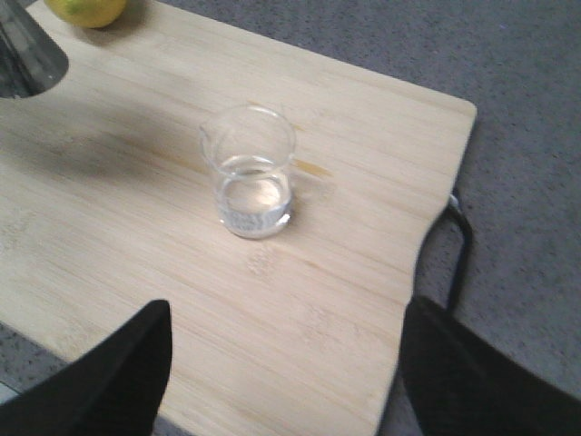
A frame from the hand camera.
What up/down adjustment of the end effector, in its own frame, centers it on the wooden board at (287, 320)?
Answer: The up/down move of the end effector in its own frame that lines it up with the wooden board at (287, 320) is 0.06 meters down.
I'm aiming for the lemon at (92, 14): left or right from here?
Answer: In this image, the lemon at (92, 14) sits on the gripper's left.
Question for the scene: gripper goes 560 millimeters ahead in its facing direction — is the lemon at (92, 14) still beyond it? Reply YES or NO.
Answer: NO
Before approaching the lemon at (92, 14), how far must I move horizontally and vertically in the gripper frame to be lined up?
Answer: The alignment correction needed for the lemon at (92, 14) in gripper coordinates is 0.15 meters left and 0.09 meters up.
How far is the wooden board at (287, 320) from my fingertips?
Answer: Straight-line range from the fingertips to the wooden board at (287, 320): 0.12 meters.
